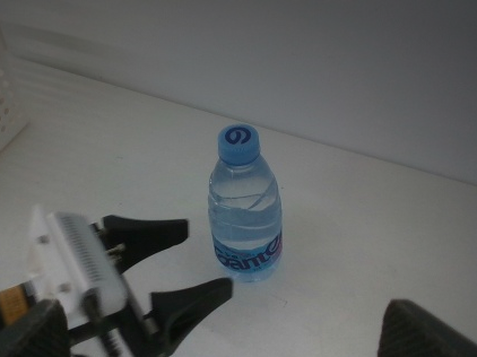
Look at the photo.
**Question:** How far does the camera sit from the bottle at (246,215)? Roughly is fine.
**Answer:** 405mm.

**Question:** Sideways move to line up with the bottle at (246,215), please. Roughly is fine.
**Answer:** 35mm right, approximately.

